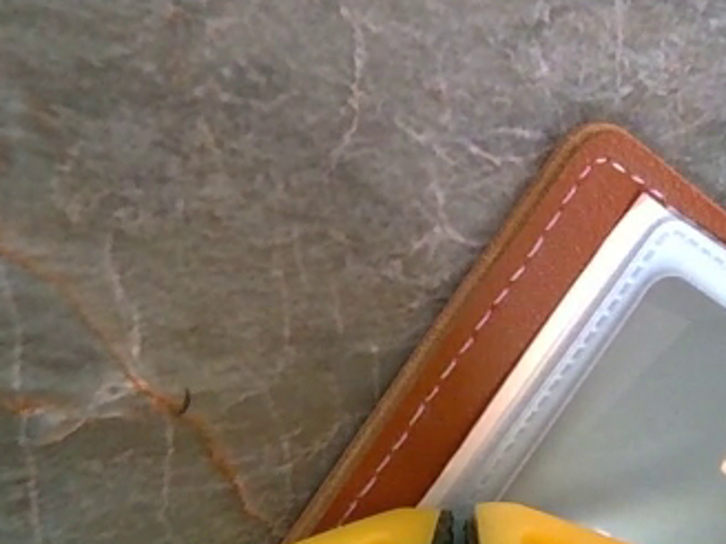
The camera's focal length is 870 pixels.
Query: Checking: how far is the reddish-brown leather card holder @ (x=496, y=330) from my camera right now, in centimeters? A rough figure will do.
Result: 9 cm
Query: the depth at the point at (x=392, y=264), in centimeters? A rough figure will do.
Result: 8 cm
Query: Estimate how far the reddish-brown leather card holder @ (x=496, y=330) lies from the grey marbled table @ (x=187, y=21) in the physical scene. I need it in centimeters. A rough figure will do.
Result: 4 cm
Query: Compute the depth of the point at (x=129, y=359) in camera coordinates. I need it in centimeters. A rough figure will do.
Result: 8 cm
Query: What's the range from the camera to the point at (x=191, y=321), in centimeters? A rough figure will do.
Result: 8 cm
